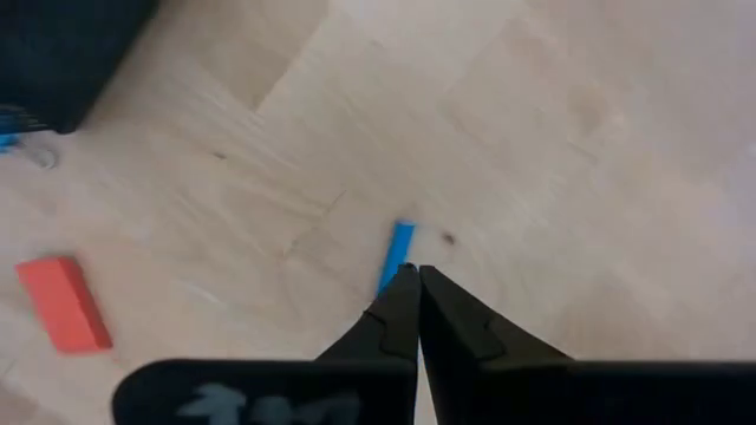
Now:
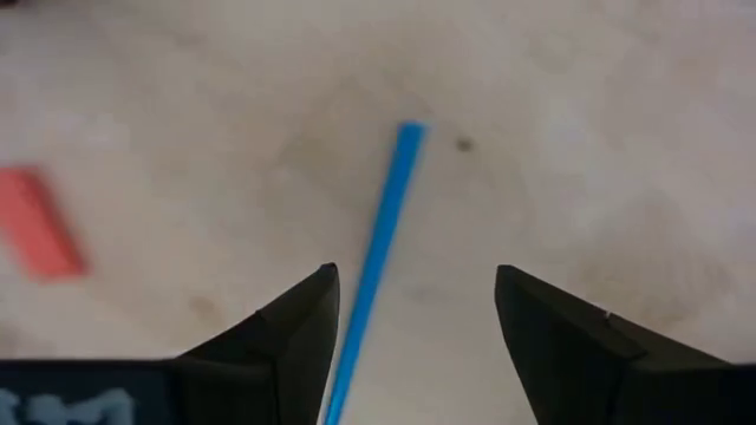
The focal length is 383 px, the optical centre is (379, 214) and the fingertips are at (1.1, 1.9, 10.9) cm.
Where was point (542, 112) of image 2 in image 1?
[513, 212]
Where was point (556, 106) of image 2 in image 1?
[525, 207]
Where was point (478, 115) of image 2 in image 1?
[460, 214]
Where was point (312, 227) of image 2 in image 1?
[318, 306]
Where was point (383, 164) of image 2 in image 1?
[381, 253]
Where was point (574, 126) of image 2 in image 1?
[540, 223]
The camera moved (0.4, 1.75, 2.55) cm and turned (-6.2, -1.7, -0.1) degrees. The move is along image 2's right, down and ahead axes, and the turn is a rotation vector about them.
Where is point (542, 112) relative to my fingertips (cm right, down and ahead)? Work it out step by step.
Match in image 1: (513, 212)
Lens distortion: small
Corrected for the turn = (513, 212) rotated by (6.2, 1.7, 0.1) degrees = (527, 170)
Disparity in y = 170 − 112 = 58 px
Pixels from centre = 170 − 214 = -44 px
Depth = (focal length × move down − pixels from centre × move ahead) / disparity = (383 × 1.75 − (-44) × 2.55) / 58 = (670.25 − (-112.2)) / 58 = 782.45 / 58 = 13.5 cm
Right of the camera = (x − centre x) × depth / focal length = (542 − 379) × 13.5 / 383 = 5.7 cm
Down from the camera = (y − centre y) × depth / focal length = (112 − 214) × 13.5 / 383 = -3.6 cm
From the fingertips = (right, down, depth) − fingertips = (5.7, -3.6, 13.5) − (1.1, 1.9, 10.9) = (4.6, -5.5, 2.6) cm
Between the fingers? no
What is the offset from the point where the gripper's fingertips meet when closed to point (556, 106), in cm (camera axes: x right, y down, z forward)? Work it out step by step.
Match in image 1: (525, 207)
Lens distortion: small
Corrected for the turn = (525, 207) rotated by (6.2, 1.7, 0.1) degrees = (539, 165)
Disparity in y = 165 − 106 = 59 px
Pixels from centre = 165 − 214 = -49 px
Depth = (focal length × move down − pixels from centre × move ahead) / disparity = (383 × 1.75 − (-49) × 2.55) / 59 = (670.25 − (-124.95)) / 59 = 795.2 / 59 = 13.5 cm
Right of the camera = (x − centre x) × depth / focal length = (556 − 379) × 13.5 / 383 = 6.2 cm
Down from the camera = (y − centre y) × depth / focal length = (106 − 214) × 13.5 / 383 = -3.8 cm
From the fingertips = (right, down, depth) − fingertips = (6.2, -3.8, 13.5) − (1.1, 1.9, 10.9) = (5.1, -5.7, 2.6) cm
Between the fingers? no
